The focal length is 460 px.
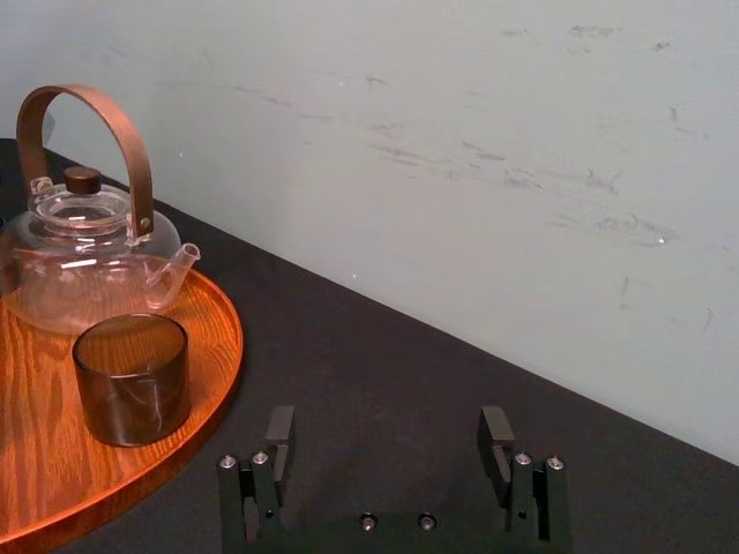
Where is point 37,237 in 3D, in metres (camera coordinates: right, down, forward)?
(-0.258, -0.036, 0.347)

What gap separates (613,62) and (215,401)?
0.383m

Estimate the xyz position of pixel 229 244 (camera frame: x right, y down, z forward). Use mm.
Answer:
(-180, -50, 571)

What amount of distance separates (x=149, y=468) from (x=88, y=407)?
0.186 ft

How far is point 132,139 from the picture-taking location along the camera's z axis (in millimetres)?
328

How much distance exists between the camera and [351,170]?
0.479 metres

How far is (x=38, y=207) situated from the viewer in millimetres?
357

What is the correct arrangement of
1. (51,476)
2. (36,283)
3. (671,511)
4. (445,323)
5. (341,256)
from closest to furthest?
(51,476)
(671,511)
(36,283)
(445,323)
(341,256)

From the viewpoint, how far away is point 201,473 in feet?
0.926

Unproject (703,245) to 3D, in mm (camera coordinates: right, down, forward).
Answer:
(250, -29, 340)

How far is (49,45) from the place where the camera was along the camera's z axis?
68.4 centimetres

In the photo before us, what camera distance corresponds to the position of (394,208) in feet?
1.533

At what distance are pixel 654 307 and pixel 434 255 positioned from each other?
197mm

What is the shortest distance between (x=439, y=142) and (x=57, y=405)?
36.7 centimetres

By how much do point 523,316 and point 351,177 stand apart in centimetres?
22.6

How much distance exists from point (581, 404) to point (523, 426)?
0.243 feet

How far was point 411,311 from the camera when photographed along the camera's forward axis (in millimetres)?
498

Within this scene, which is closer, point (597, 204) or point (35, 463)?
point (35, 463)

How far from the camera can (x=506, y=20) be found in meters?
0.357

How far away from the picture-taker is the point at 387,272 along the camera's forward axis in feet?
1.635

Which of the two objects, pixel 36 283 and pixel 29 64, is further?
pixel 29 64

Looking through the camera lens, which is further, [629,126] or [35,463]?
[629,126]

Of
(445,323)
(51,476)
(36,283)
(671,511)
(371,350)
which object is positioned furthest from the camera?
(445,323)
